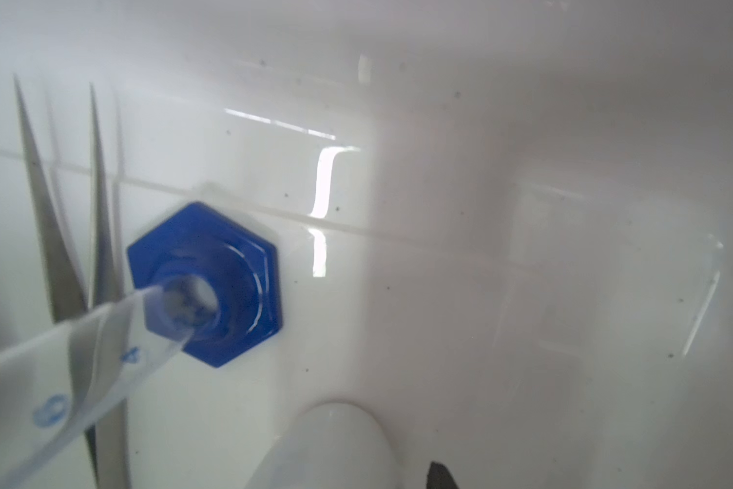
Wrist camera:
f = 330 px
In the gripper's frame, what is the left/right and up/down move toward the small white cup at pixel (331, 463)? Roughly is fine.
10 millimetres to the left and 18 millimetres up.
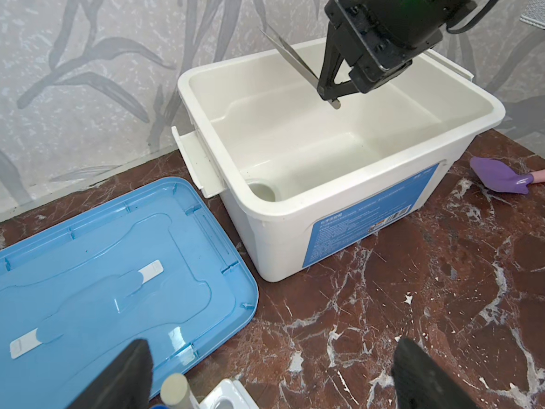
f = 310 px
In the gripper's frame, what is the left/right and up/down move toward the bottle at pixel (176, 393)? Roughly is fine.
53 millimetres to the left and 93 millimetres down.
